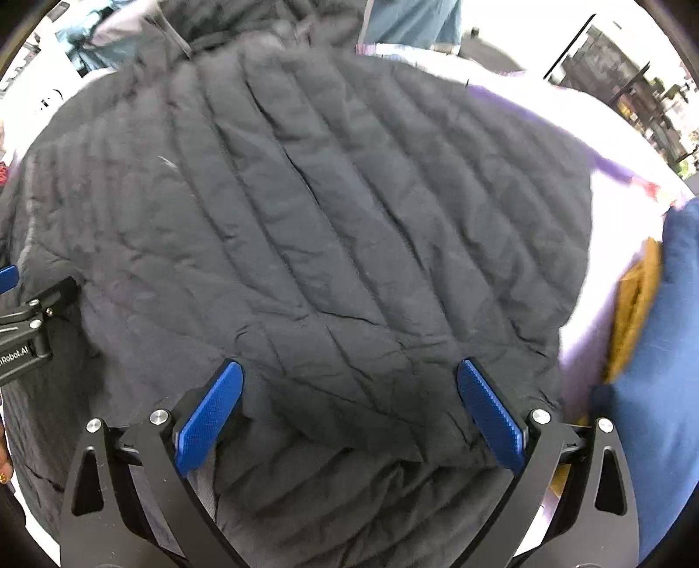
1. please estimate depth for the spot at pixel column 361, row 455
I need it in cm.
Approximately 11.8 cm.
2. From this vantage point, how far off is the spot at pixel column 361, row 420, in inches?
I'd say 4.8 in.
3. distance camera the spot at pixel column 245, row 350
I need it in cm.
Approximately 12.6 cm.
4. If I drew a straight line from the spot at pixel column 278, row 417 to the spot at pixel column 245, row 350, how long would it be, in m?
Roughly 0.038 m.
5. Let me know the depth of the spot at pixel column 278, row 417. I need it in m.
0.120 m from the camera.
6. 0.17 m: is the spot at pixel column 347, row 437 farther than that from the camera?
No.
